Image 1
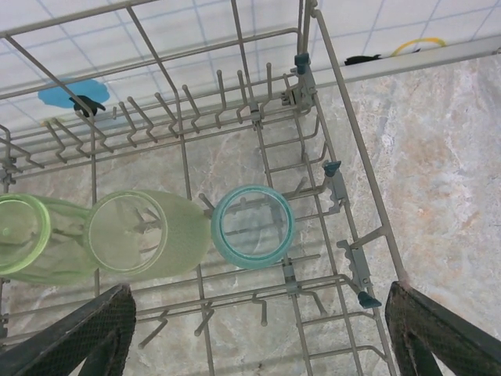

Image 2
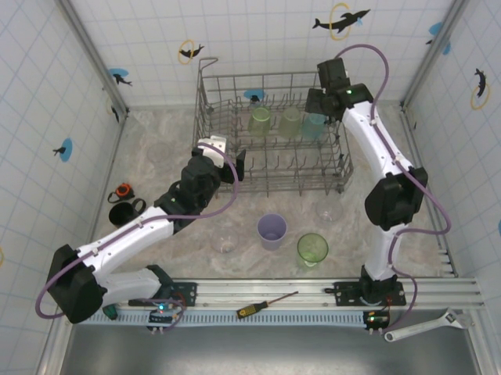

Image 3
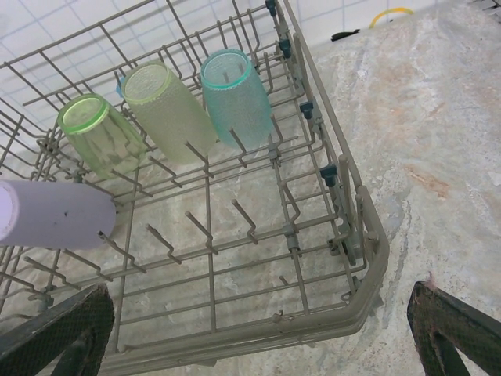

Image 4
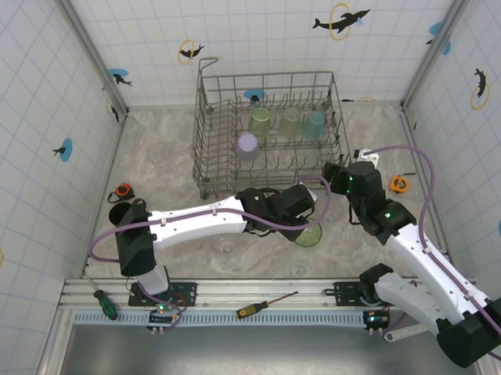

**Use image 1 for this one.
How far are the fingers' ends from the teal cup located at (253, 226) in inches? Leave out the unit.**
5

